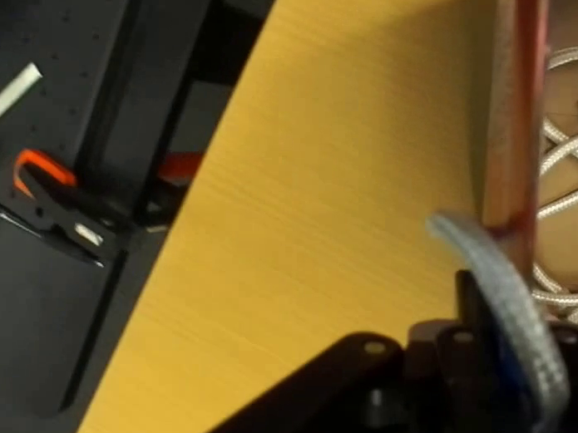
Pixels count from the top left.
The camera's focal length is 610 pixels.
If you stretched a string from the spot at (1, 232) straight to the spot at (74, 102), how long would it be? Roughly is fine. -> ~121 millimetres
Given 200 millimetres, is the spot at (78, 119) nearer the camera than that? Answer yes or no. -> no
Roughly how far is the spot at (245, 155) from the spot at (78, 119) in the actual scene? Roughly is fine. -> ~123 millimetres
